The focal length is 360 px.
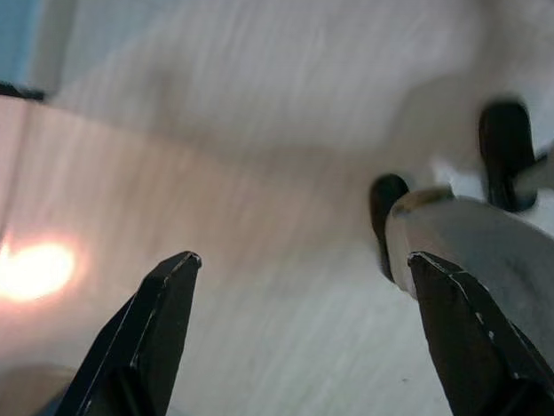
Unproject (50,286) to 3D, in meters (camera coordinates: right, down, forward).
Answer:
(-0.432, 0.150, 0.688)

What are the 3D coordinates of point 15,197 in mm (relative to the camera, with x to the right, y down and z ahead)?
(-485, -19, 670)

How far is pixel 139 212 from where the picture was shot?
645 mm

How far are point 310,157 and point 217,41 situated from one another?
0.800 feet

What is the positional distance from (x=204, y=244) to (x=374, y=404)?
0.429m

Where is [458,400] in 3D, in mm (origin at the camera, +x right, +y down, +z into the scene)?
(41, 43, 80)

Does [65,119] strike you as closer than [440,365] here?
No

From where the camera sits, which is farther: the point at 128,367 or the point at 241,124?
the point at 241,124

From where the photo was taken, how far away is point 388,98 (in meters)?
0.574

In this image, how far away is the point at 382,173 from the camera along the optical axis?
1.933 ft

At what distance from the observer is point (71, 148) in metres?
0.655

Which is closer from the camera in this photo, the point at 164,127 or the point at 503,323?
the point at 503,323

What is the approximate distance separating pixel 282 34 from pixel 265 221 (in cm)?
30.6

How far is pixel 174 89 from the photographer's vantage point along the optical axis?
24.12 inches

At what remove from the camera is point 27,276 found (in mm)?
691

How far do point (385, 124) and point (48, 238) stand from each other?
0.635 metres

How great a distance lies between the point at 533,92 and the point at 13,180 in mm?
898

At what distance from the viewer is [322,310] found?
0.636m

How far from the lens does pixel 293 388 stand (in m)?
0.666

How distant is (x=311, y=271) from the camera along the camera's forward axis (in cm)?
62.6

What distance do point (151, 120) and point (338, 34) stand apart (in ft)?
1.124
